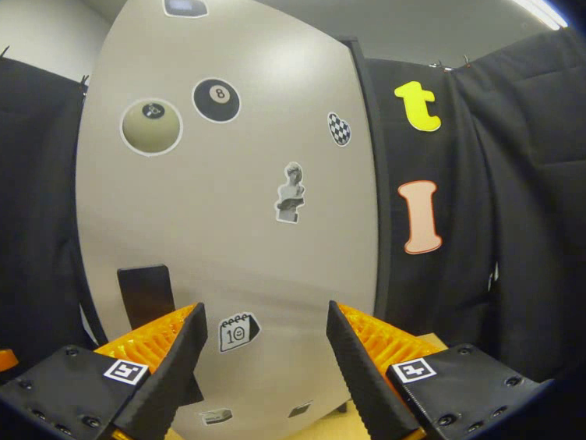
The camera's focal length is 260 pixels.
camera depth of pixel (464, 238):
856 mm.
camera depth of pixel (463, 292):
842 mm.
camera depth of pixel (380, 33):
908 mm.
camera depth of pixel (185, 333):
111 mm.
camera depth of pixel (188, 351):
109 mm.
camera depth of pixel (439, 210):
889 mm.
